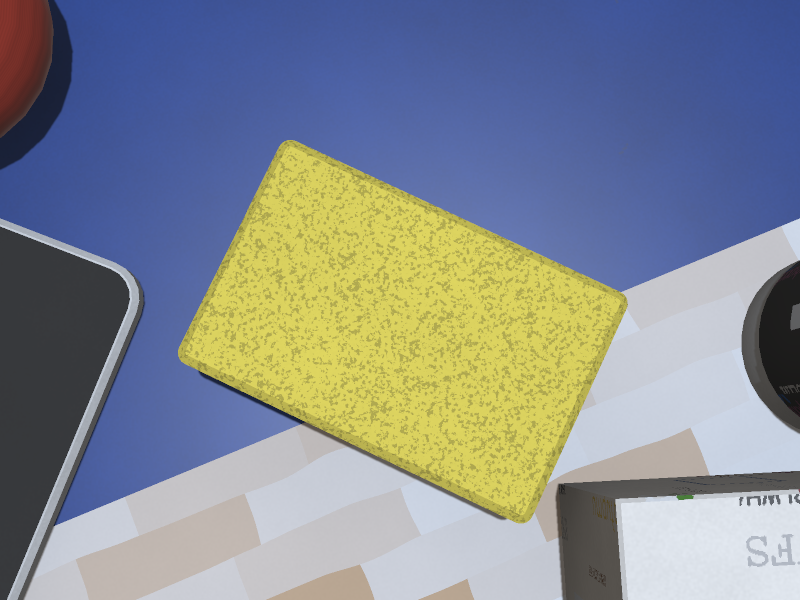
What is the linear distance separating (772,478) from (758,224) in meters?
0.074

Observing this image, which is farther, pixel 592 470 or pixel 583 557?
pixel 592 470

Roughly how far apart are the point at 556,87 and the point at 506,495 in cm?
11.4

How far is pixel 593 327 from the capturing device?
0.843ft

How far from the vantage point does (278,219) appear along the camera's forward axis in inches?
10.24

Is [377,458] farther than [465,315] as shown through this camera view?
Yes

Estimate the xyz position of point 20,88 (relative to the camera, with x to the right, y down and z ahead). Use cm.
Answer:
(-9.0, -5.0, 27.3)

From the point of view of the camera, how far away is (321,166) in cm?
26.2

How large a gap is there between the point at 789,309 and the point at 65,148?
18.6 centimetres

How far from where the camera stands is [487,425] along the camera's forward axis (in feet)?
0.835

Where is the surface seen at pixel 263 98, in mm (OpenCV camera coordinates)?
(-36, -53, 306)

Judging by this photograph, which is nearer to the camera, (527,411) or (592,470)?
(527,411)

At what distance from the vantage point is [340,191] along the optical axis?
10.27 inches

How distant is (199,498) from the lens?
0.961 feet

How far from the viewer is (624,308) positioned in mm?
259

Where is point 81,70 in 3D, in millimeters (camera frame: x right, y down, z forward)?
(-85, -61, 307)

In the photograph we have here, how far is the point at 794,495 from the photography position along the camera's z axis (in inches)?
8.39

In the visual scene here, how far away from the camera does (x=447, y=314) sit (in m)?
0.257

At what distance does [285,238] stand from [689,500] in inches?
4.13

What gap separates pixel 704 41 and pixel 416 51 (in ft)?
0.252

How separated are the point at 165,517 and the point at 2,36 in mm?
123
